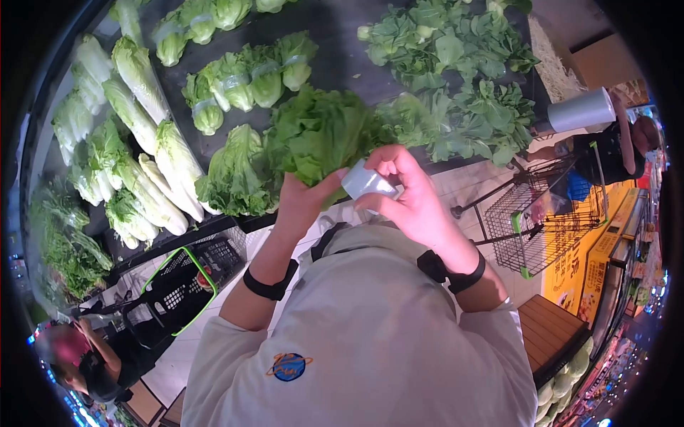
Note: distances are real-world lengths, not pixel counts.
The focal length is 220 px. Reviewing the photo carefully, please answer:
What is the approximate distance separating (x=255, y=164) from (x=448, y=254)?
449 millimetres

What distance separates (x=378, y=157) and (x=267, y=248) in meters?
0.202

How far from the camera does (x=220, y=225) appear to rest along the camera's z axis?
75.5 cm

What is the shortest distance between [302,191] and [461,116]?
0.597 meters

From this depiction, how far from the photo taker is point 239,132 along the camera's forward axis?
0.482 m

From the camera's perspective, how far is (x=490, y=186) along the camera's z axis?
1454 millimetres

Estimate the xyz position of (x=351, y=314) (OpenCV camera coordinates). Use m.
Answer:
(0.013, 0.126, 0.280)

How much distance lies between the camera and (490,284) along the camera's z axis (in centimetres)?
28.1

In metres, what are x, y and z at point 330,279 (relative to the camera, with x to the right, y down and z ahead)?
(-0.019, 0.092, 0.343)

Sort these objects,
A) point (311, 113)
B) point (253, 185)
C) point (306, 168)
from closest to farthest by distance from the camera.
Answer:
point (311, 113) → point (306, 168) → point (253, 185)

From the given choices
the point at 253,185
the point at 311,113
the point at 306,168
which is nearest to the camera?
the point at 311,113

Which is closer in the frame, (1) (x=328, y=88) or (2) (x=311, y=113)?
(2) (x=311, y=113)

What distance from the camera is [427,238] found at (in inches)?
9.84

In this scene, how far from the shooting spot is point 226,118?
0.510 m

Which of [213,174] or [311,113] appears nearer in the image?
[311,113]

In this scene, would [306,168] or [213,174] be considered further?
[213,174]

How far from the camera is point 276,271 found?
0.325 metres

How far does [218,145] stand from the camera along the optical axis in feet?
1.736

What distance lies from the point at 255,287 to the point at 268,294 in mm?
24

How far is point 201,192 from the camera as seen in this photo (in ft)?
1.744

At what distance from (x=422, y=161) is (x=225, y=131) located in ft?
2.027

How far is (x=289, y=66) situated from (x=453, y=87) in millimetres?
487

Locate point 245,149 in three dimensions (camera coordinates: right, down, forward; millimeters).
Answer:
(-228, -170, 464)
